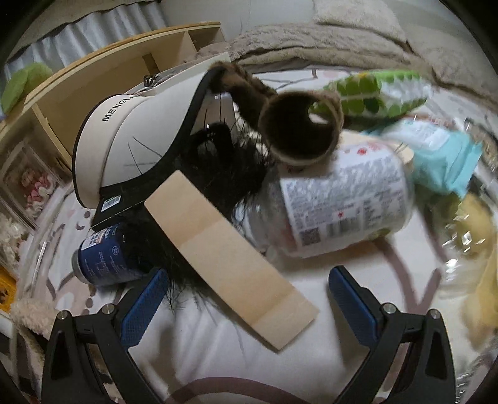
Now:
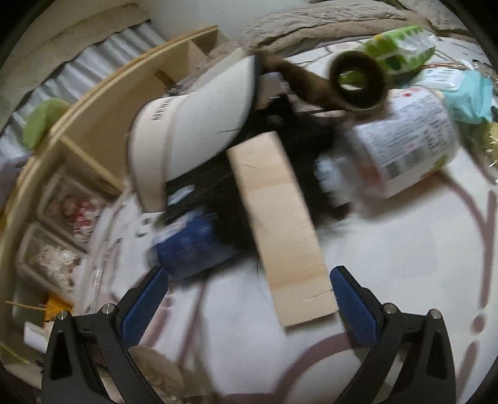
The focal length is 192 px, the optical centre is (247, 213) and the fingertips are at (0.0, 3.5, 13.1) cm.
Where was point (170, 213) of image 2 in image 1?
[98, 221]
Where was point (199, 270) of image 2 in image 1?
[111, 282]
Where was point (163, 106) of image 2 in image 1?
[117, 106]
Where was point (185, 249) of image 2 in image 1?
[100, 263]
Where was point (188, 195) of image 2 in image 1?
[116, 206]
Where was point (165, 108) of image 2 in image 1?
[117, 110]
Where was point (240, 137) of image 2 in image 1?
[169, 161]
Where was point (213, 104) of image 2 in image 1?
[154, 120]
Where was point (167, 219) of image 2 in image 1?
[94, 226]
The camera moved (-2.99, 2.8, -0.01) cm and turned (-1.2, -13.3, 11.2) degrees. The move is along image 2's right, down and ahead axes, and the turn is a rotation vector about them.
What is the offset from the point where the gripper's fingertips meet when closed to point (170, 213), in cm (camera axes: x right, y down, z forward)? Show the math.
Match in image 1: (98, 221)
Lens distortion: too large to triangulate
Depth by eye ≈ 17.6 cm
Right of the camera ≈ -7.5 cm
Down from the camera ≈ 0.1 cm
From the fingertips = (right, down, depth) - fingertips = (-7.5, 0.1, 17.6) - (0.0, 3.5, 13.1) = (-7.5, -3.4, 4.5) cm
Is that point where the fingertips would close? no
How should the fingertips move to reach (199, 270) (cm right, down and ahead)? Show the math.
Match in image 1: (111, 282)
Lens distortion: too large to triangulate
Depth by eye ≈ 15.0 cm
Right of the camera ≈ -3.9 cm
Down from the camera ≈ 4.7 cm
From the fingertips = (right, down, depth) - fingertips = (-3.9, 4.7, 15.0) - (0.0, 3.5, 13.1) = (-3.9, 1.2, 1.9) cm
Is that point where the fingertips would close? no
